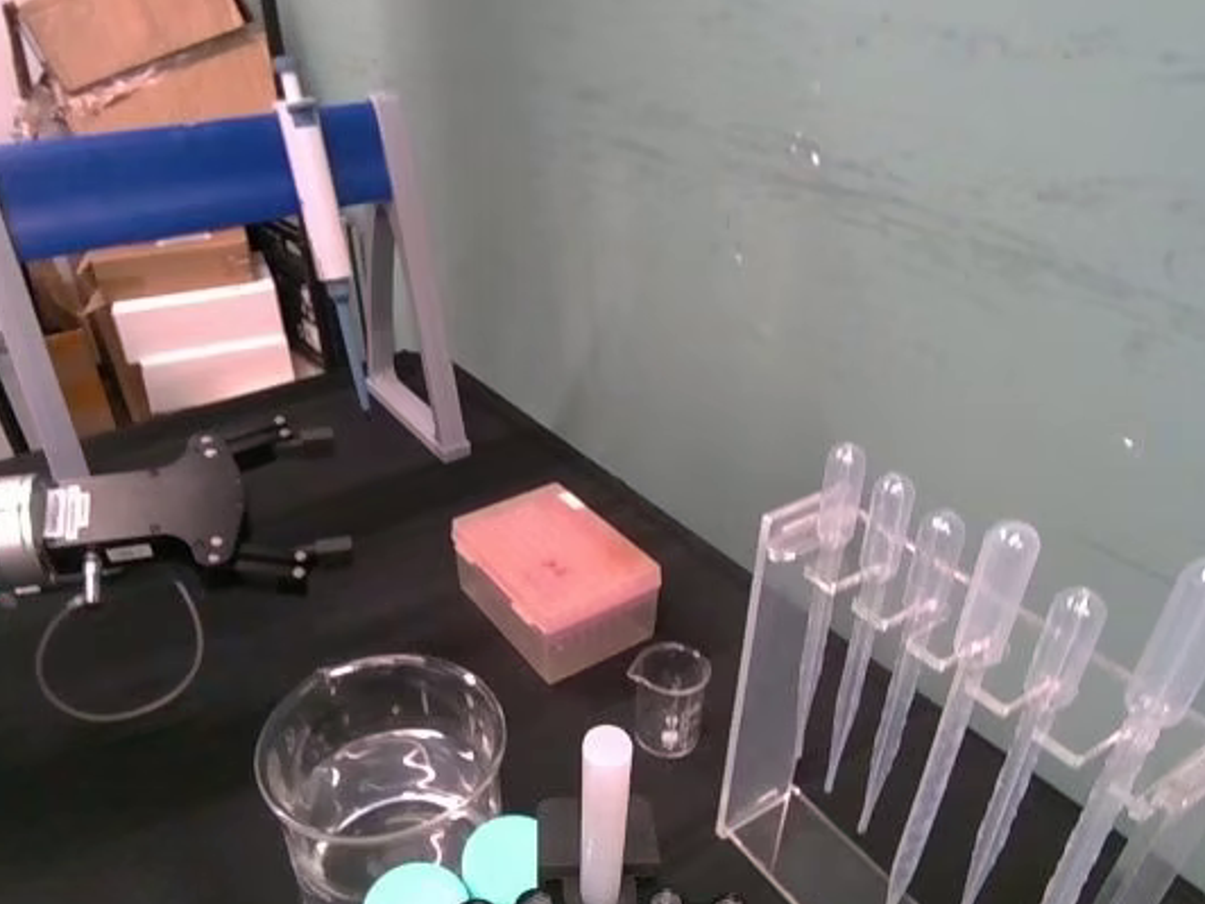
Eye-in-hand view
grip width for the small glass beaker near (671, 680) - 3.4 cm
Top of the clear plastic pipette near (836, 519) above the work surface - 21.8 cm
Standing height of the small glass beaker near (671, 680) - 4.7 cm
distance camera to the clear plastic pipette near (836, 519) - 32.3 cm
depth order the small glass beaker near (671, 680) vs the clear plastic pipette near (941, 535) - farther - the small glass beaker
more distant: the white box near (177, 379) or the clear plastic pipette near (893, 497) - the white box
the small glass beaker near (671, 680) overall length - 5.9 cm
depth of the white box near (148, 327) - 170.9 cm
